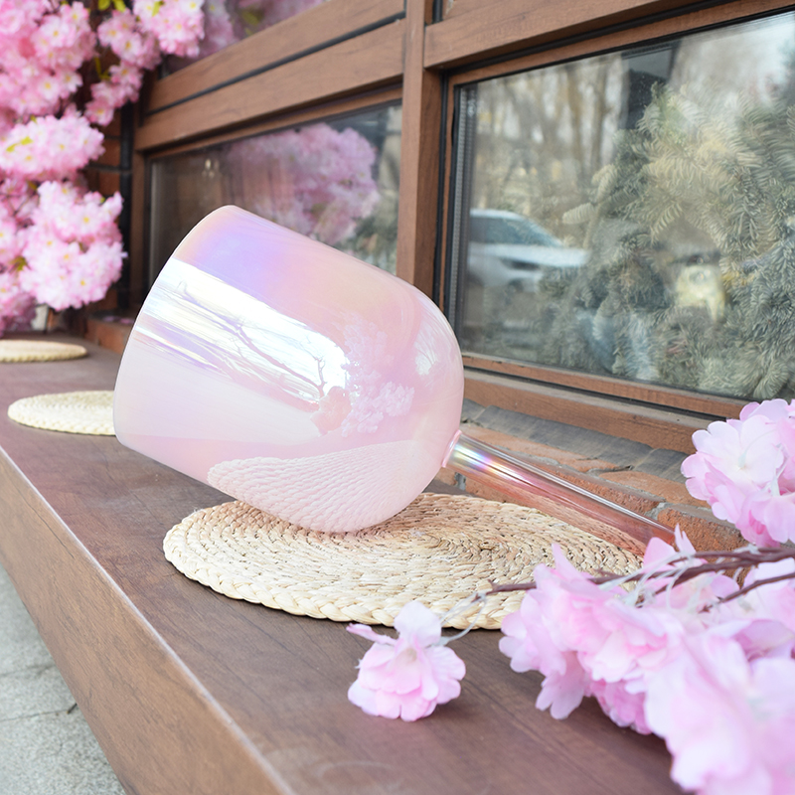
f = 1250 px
[request] Looking at the crystal singing bowl at (308, 382), how wide is it? Reply in plain English.
[reply] Approximately 6.4 inches.
[request] longest dimension the round woven mat at (382, 557)
Reply in plain English.
[reply] I'd guess 11.7 inches.
[request] How far is the round woven mat at (382, 557) to the crystal singing bowl at (308, 382)? Reply in plain English.
[reply] Estimated: 5.0 inches.
